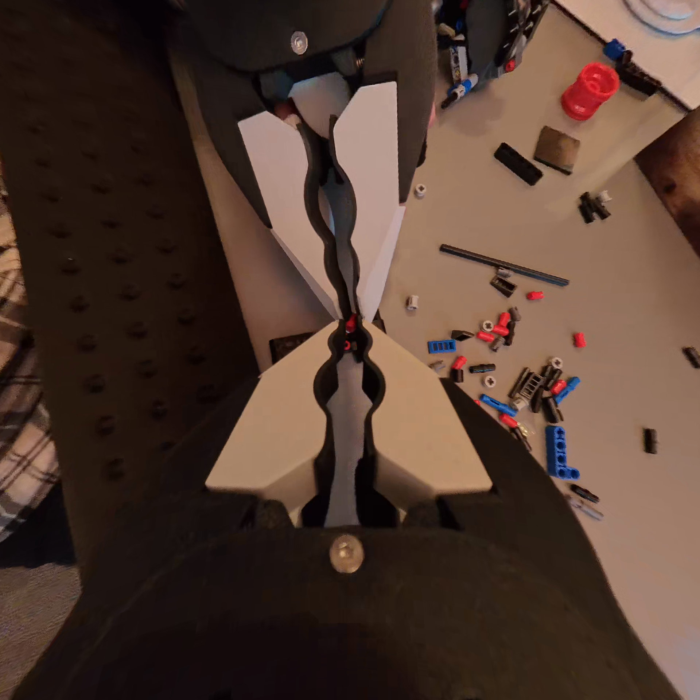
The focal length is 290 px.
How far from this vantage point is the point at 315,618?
4.2cm

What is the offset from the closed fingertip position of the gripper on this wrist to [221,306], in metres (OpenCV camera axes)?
(-0.074, -0.010, 0.015)

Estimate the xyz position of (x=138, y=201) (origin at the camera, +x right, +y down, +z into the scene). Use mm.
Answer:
(-120, -84, 166)

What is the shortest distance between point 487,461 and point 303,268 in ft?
0.367

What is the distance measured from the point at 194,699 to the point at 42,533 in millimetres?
344

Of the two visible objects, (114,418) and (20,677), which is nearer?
(114,418)

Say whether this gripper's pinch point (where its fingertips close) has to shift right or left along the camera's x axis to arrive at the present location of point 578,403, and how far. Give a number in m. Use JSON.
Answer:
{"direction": "right", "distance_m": 0.152}

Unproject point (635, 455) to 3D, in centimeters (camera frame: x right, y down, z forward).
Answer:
(18.9, 7.0, 19.4)

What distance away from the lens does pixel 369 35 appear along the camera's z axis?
0.328 ft

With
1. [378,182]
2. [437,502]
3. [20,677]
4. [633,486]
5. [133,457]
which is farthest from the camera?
[20,677]

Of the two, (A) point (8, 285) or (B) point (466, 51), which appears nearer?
(A) point (8, 285)

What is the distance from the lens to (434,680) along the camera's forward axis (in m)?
0.038

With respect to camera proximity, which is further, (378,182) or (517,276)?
(517,276)

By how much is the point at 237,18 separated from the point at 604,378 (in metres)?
0.271

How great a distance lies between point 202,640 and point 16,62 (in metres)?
0.300

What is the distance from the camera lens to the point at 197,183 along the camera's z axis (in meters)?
0.183

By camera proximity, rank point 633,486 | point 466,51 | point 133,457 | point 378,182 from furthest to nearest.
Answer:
point 466,51
point 633,486
point 133,457
point 378,182

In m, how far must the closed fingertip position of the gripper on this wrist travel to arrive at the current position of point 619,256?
0.222

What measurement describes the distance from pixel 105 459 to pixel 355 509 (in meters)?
0.129

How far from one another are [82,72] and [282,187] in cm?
17.0

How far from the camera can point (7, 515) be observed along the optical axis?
231mm

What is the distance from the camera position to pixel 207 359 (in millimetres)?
156

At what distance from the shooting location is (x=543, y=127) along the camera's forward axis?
23.3 centimetres

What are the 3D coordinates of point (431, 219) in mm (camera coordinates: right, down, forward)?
(58, -93, 209)

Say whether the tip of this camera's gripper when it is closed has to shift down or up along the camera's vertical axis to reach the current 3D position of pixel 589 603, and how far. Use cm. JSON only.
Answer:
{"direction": "down", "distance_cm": 5.6}

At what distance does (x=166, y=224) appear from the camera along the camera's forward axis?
6.56 inches

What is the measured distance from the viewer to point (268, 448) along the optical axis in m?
0.071
